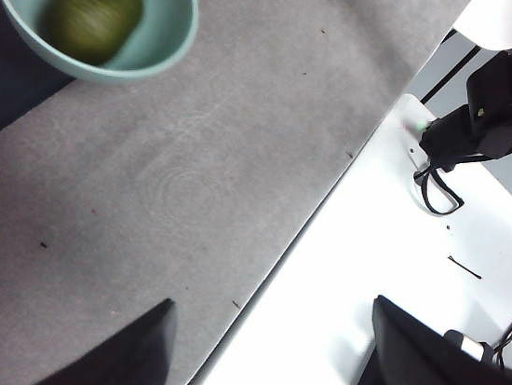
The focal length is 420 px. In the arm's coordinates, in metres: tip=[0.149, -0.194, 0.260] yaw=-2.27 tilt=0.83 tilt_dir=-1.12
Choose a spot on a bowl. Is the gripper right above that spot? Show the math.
Bowl: pixel (153, 43)
Where the gripper would land: (150, 354)
Error right in the image ≈ -0.033 m
Error up in the image ≈ 0.244 m
Image right, in the arm's axes = (cos(yaw), sin(yaw)) = (cos(-2.27), sin(-2.27)) = (-0.644, -0.765)
Image up, in the arm's axes = (-sin(yaw), cos(yaw)) = (0.765, -0.644)
Move = error right × image right + error up × image up = -0.033 × (-0.644, -0.765) + 0.244 × (0.765, -0.644) = (0.208, -0.132) m
Target = tip + move = (0.149, -0.194) + (0.208, -0.132) = (0.357, -0.326) m
Length of the move = √(0.208² + (-0.132)²) = 0.246 m
Lined up (within 0.02 m)? 0.246 ≥ 0.02, so no
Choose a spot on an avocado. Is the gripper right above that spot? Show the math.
Avocado: pixel (94, 18)
Where the gripper would land: (150, 354)
Error right in the image ≈ -0.077 m
Error up in the image ≈ 0.232 m
Image right, in the arm's axes = (cos(yaw), sin(yaw)) = (cos(-2.27), sin(-2.27)) = (-0.644, -0.765)
Image up, in the arm's axes = (-sin(yaw), cos(yaw)) = (0.765, -0.644)
Move = error right × image right + error up × image up = -0.077 × (-0.644, -0.765) + 0.232 × (0.765, -0.644) = (0.227, -0.091) m
Target = tip + move = (0.149, -0.194) + (0.227, -0.091) = (0.376, -0.285) m
Length of the move = √(0.227² + (-0.091)²) = 0.245 m
Lined up (within 0.02 m)? 0.245 ≥ 0.02, so no
